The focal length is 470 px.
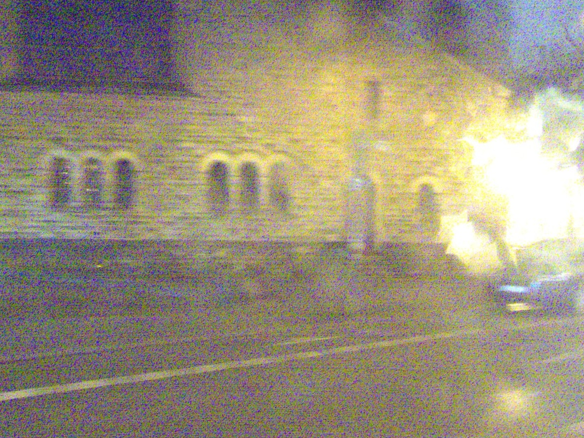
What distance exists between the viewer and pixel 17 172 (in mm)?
14478

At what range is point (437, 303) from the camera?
35.3 ft

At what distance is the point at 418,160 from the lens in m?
18.3

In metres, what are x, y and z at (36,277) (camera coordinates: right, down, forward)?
(-6.72, 1.48, 11.60)

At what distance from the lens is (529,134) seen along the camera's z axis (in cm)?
5413

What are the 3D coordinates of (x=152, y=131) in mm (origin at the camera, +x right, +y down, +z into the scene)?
(-4725, -2838, 15365)

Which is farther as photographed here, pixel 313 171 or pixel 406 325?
pixel 313 171

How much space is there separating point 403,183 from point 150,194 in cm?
935

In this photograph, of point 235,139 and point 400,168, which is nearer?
point 235,139

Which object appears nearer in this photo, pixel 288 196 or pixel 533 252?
pixel 533 252

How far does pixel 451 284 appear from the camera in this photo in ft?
46.1

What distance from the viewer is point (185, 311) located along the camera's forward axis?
865 centimetres

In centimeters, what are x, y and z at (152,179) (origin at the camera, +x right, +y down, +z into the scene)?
(-471, -131, 1544)

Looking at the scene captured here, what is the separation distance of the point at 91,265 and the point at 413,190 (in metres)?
11.9

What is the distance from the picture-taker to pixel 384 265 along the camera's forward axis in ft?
52.9

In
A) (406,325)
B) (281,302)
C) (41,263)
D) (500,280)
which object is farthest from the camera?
(41,263)

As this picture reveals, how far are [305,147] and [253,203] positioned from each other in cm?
259

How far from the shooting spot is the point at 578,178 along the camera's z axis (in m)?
49.6

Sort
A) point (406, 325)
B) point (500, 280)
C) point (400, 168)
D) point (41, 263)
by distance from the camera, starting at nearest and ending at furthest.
point (406, 325), point (500, 280), point (41, 263), point (400, 168)

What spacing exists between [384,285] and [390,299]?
96.1 inches

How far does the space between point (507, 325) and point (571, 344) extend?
135 cm

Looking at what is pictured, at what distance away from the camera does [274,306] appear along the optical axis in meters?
9.62

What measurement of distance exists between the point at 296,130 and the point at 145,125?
5.14 m
